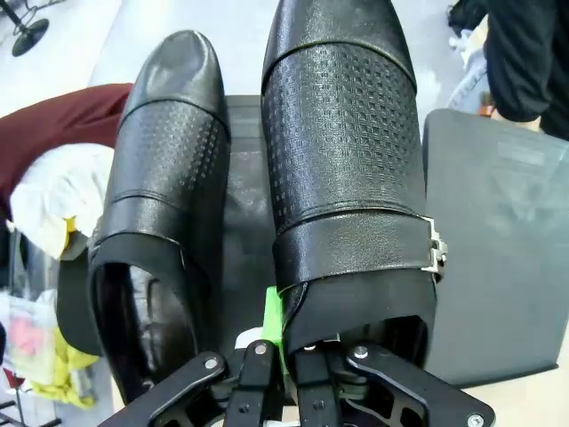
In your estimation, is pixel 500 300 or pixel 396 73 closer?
pixel 396 73

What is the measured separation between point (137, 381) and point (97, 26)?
87.83 inches

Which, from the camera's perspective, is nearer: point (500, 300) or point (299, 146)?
point (299, 146)

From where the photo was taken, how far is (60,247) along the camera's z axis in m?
0.74

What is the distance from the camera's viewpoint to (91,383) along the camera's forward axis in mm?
1079

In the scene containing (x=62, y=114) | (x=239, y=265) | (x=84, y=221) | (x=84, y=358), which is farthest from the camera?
(x=84, y=358)

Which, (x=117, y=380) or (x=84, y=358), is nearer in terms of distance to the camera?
(x=117, y=380)

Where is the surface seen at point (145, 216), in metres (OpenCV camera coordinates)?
(-0.072, -0.001, 0.154)

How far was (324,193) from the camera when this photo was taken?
111 millimetres

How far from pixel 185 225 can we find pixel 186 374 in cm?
8.6

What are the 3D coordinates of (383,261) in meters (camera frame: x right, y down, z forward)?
(0.032, 0.014, 0.103)

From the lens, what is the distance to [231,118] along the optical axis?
0.24 metres

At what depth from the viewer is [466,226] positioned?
9.78 inches

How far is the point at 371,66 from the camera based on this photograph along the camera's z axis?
0.381 ft

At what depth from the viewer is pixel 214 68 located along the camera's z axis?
0.666ft

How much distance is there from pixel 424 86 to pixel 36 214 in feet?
5.06

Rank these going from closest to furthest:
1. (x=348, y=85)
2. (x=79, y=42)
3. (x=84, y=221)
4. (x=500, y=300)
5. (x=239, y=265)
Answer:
(x=348, y=85)
(x=239, y=265)
(x=500, y=300)
(x=84, y=221)
(x=79, y=42)

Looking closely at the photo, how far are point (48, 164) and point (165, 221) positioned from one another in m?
0.64

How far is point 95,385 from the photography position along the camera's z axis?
3.583 ft

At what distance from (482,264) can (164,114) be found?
0.28 metres

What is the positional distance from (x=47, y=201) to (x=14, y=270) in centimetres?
79.9

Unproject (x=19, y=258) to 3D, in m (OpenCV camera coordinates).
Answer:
(-1.182, 0.173, 1.066)

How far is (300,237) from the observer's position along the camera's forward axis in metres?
0.11
